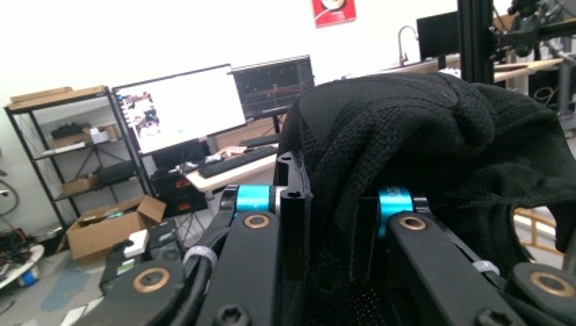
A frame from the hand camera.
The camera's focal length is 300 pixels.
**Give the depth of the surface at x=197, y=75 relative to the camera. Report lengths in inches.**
It's roughly 60.6 inches from the lens.

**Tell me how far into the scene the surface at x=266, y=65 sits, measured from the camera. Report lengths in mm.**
It's about 1730 millimetres away.

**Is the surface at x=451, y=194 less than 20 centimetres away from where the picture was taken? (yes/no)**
Yes.

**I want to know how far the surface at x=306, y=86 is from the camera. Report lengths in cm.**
Somewhere near 181.4 centimetres.

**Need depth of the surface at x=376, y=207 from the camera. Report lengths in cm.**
Somewhere near 8.6 centimetres.

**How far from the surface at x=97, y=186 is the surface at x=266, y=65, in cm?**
Around 185.9 centimetres, point to point.

